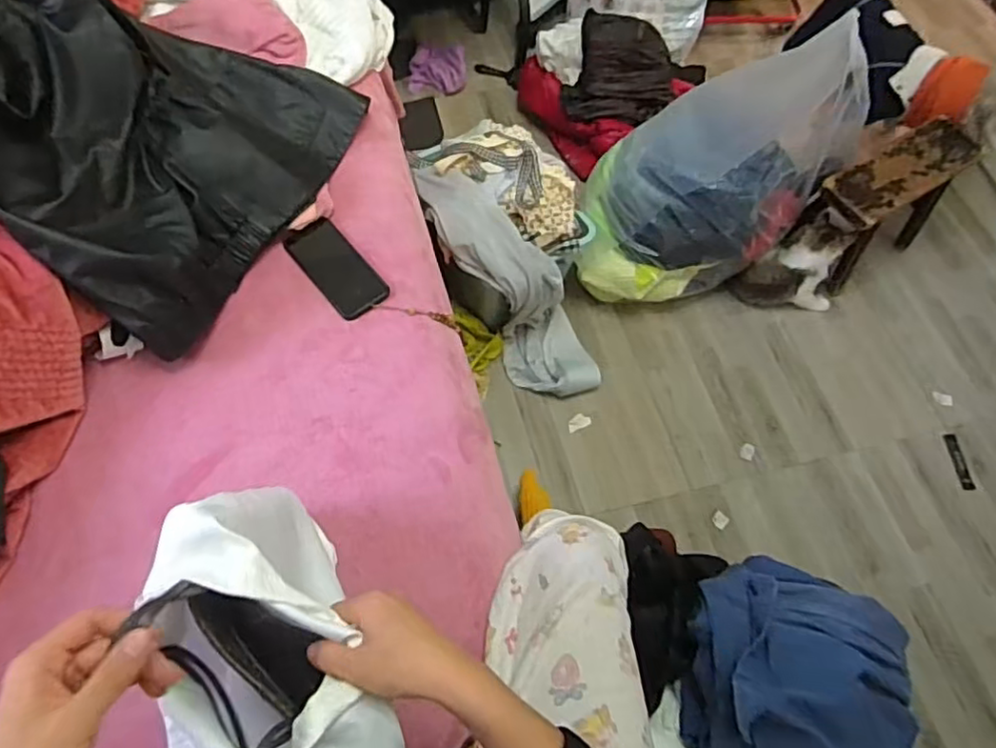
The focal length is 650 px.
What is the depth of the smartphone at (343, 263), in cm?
92.4
